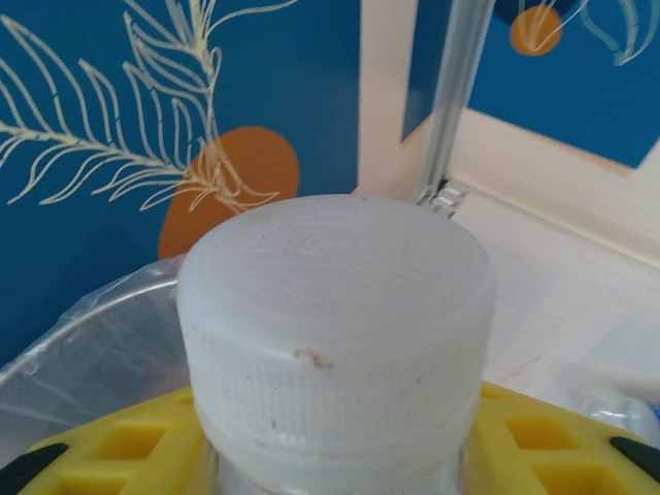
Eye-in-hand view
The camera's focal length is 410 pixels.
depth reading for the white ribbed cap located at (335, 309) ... 54 mm
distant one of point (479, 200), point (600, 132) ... point (479, 200)
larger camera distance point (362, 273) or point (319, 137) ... point (319, 137)
